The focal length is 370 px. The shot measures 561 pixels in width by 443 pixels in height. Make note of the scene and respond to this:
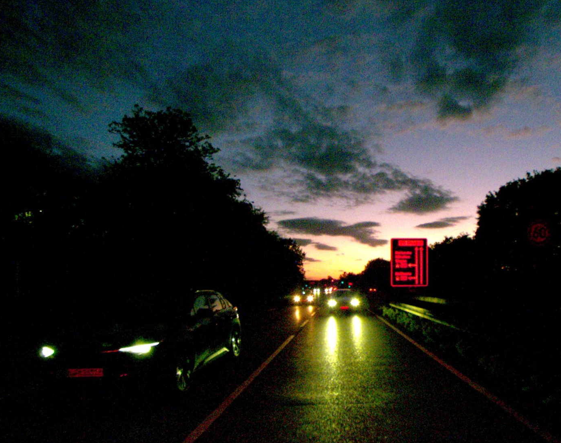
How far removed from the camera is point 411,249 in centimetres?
2412

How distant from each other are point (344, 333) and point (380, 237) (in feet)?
43.6

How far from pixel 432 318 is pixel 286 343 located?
475cm

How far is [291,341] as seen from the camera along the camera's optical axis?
11205 millimetres

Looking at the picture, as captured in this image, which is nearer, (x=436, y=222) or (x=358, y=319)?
(x=358, y=319)

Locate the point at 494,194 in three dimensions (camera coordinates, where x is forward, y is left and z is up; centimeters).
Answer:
(3512, -2123, 282)

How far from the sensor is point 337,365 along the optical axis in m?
7.47

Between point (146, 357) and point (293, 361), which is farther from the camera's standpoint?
point (293, 361)

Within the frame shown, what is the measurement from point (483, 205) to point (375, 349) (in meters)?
33.9

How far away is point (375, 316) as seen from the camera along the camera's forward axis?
61.3 ft

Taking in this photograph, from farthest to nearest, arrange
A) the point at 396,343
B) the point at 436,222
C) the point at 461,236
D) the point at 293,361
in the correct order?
the point at 461,236 → the point at 436,222 → the point at 396,343 → the point at 293,361

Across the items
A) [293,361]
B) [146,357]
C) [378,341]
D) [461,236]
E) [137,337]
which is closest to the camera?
[146,357]

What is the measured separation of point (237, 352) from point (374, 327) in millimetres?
7438

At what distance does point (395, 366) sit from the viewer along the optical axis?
7.06 metres

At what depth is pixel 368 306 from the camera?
2864cm

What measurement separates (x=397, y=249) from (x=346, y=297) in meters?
4.89

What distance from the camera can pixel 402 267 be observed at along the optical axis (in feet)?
78.6

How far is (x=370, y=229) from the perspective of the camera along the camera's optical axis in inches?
969

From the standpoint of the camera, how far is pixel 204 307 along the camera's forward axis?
7.25m

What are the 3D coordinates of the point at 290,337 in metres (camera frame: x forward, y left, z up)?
(12.13, -0.34, -3.90)

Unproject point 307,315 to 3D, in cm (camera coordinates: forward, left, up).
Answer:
(2184, -166, -563)

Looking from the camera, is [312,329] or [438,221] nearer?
[312,329]

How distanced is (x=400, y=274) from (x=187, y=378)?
67.7ft
